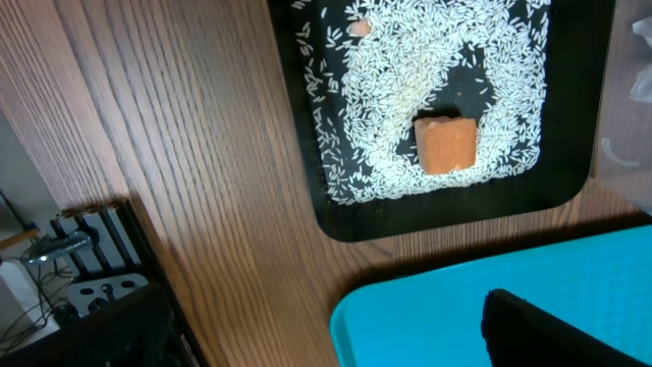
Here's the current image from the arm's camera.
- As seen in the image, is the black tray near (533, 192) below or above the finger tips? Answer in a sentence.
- The black tray near (533, 192) appears above the finger tips in the image.
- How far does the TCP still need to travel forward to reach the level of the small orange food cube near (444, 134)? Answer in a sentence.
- Projected onto the approach axis, the distance from the fingertips to the small orange food cube near (444, 134) comes to 14.3 cm.
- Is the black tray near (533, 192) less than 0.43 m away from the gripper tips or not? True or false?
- true
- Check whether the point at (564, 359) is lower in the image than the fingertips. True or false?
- True.
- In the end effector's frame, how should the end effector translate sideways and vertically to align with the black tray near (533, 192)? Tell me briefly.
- It's 16.5 cm right and 4.8 cm down.
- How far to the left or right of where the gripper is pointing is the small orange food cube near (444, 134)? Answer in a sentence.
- To line the gripper up with the small orange food cube near (444, 134), it needs to move 7.9 cm right.
